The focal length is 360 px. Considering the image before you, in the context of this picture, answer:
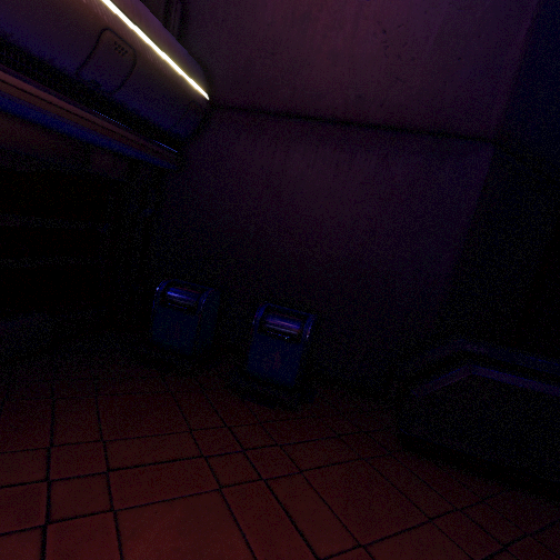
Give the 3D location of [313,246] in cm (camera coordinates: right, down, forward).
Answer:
(53, -53, 591)

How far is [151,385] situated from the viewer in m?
4.54

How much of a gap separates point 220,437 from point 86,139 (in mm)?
4224

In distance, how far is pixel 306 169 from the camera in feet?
19.2

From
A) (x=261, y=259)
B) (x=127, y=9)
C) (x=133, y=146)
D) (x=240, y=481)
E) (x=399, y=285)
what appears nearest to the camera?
(x=240, y=481)

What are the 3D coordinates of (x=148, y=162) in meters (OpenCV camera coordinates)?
(-2.24, -1.95, 6.06)

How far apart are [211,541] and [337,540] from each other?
102cm

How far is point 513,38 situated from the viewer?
16.7 ft

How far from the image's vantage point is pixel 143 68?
4.43 m

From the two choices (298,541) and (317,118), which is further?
(317,118)

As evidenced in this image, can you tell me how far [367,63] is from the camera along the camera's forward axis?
553 centimetres

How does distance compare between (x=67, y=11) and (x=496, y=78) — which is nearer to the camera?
(x=67, y=11)

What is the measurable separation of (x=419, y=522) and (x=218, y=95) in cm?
644

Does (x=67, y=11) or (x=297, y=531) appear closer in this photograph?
(x=297, y=531)

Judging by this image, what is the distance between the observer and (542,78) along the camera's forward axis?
5.51m

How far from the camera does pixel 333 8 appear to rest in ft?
18.3

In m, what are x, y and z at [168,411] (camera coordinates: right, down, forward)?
(-1.32, 1.56, 4.01)

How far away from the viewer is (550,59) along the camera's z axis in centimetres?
550

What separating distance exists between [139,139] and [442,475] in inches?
228

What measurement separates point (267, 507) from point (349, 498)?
0.85m

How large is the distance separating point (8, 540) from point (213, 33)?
6.91m

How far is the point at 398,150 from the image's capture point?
217 inches

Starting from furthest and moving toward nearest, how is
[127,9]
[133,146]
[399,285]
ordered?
[399,285] → [133,146] → [127,9]
